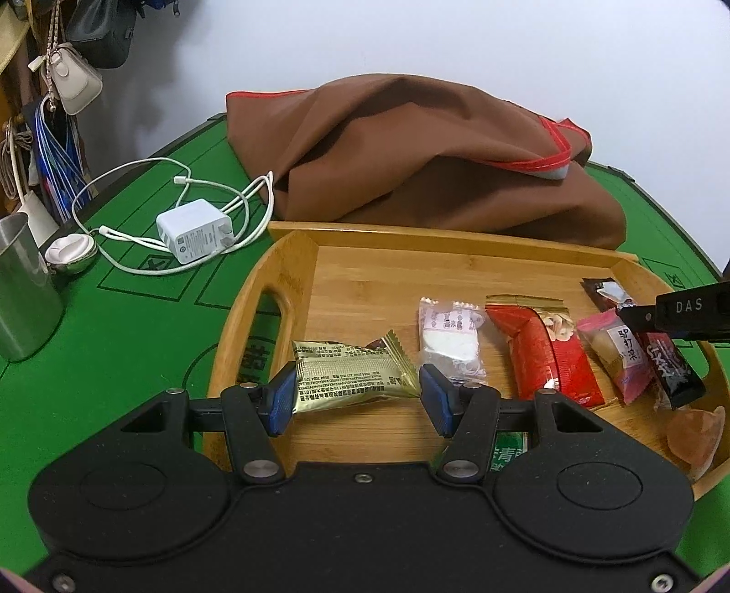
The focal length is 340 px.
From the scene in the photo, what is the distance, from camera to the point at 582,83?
0.540 m

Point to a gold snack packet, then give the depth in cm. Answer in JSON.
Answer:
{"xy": [352, 372], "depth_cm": 14.8}

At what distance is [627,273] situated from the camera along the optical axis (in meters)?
0.273

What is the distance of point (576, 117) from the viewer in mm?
596

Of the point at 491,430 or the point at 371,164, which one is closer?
the point at 491,430

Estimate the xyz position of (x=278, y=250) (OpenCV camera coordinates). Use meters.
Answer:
(-0.058, -0.026, 0.227)

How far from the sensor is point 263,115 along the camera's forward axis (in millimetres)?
431

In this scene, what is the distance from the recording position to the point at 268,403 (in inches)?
3.97

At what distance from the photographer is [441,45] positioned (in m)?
0.551

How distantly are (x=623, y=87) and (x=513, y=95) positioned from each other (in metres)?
0.305

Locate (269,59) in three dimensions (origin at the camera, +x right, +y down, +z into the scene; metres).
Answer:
(-0.202, -0.491, 0.593)

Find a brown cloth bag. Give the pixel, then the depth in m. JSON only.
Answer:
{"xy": [433, 154], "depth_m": 0.223}

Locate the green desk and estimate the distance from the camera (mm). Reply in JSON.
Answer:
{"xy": [113, 328], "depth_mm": 207}

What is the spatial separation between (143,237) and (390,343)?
283 millimetres

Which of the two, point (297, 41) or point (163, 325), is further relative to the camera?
point (297, 41)

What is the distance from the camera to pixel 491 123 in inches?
11.12

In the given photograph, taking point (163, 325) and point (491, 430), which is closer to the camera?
point (491, 430)

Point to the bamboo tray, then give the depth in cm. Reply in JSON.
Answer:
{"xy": [291, 256], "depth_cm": 23.8}

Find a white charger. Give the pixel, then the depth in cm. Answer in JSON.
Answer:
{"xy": [195, 231], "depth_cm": 25.5}

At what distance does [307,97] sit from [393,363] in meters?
0.275

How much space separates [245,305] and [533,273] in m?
0.234

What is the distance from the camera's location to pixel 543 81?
56.1 cm
